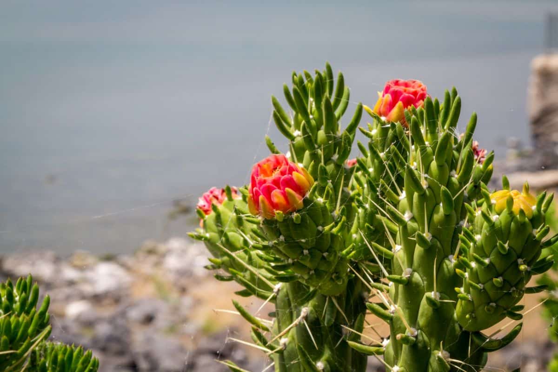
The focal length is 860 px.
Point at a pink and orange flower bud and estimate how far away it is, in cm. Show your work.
Pixel: (277, 186)
Opposite edges: (248, 207), (303, 168)
Size in the image = sqrt((303 - 248)^2 + (207 - 168)^2) = 67 px
Actual size: about 5.0 cm
Depth = focal length * actual size / size in the image = 860 * 5.0 / 67 = 64.2 cm
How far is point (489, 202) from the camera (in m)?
0.625
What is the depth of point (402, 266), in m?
0.650
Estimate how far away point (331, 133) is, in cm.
68.4
